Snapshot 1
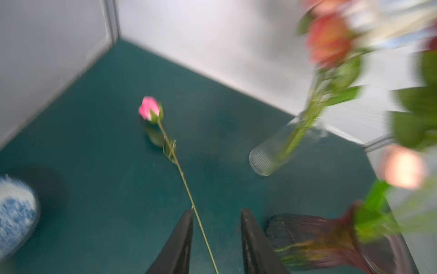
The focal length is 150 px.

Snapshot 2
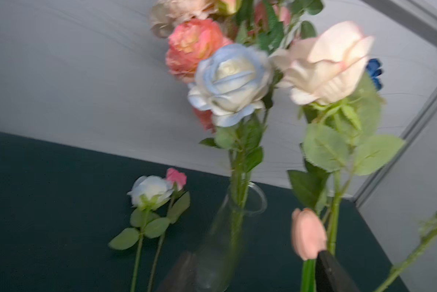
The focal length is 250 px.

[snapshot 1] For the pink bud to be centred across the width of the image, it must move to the right.
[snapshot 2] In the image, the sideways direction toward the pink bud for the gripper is right.
